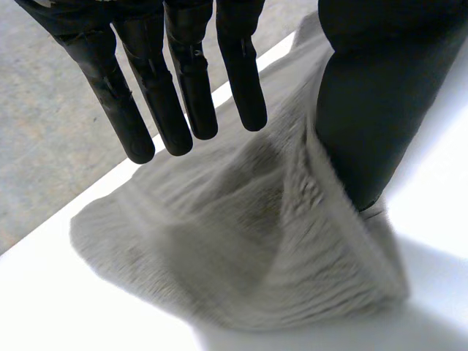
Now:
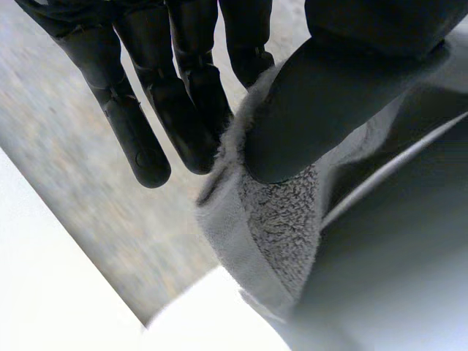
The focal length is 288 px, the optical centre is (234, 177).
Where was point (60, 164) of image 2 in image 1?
out of view
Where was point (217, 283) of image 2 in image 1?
[59, 222]
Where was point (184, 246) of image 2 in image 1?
[18, 187]
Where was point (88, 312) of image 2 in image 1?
out of view
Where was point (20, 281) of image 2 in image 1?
out of view
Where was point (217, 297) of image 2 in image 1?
[56, 235]
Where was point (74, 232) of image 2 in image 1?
out of view
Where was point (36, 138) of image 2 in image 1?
out of view
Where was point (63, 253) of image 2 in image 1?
out of view
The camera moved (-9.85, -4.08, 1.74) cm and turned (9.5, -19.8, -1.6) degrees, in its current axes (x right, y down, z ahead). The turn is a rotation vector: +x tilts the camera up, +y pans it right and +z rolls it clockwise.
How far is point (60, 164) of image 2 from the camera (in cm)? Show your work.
In image 1: out of view, so can't triangulate
Depth ~ 58.6 cm
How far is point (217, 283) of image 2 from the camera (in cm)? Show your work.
In image 1: (59, 222)
Lens distortion: small
Without the rotation = (59, 222) rotated by (-9.5, 19.8, 1.6) degrees = (170, 260)
Parallax in x = 170 - 217 = -47 px
Pixels from centre = 170 - 234 = -64 px
Depth = (focal length * move right - pixels from centre * move ahead) / parallax = (288 * (-9.85) - (-64) * 1.74) / (-47) = (-2836.8 - (-111.36)) / (-47) = -2725.44 / (-47) = 58.0 cm
